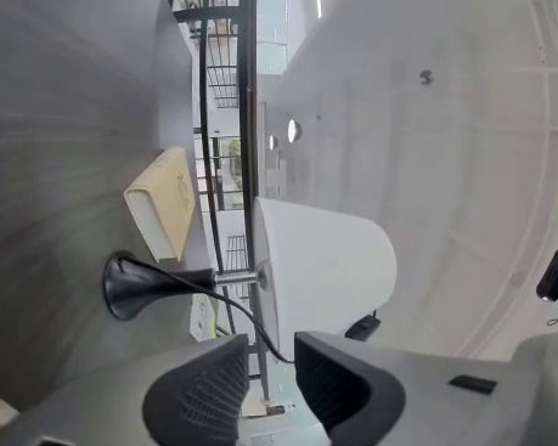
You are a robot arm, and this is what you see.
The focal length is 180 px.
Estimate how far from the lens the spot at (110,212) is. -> I'd say 204 millimeters.
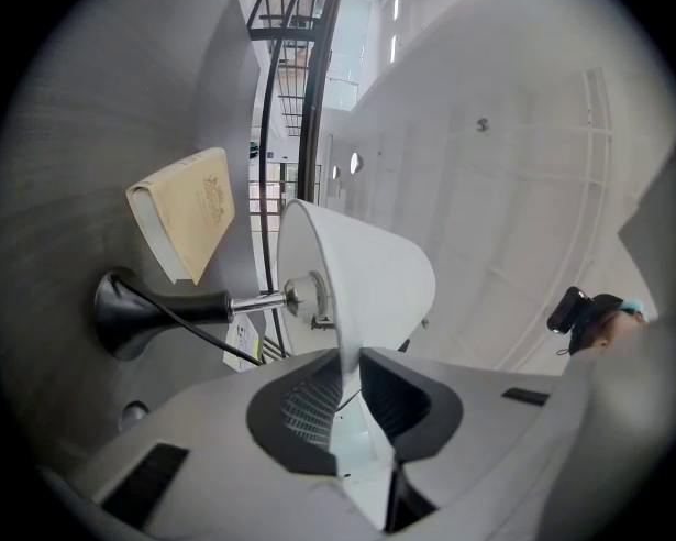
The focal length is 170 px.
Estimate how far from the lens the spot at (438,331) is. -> I'd say 2818 millimeters.
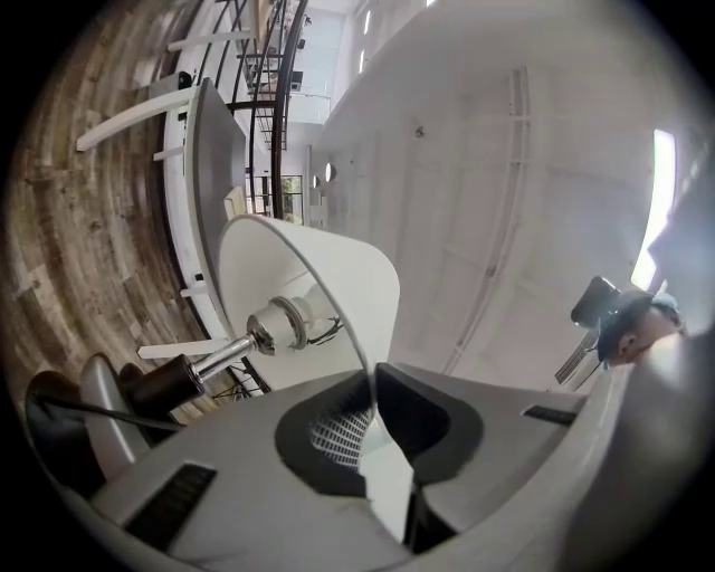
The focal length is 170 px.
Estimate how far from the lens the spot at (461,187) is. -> I'd say 2052 millimeters.
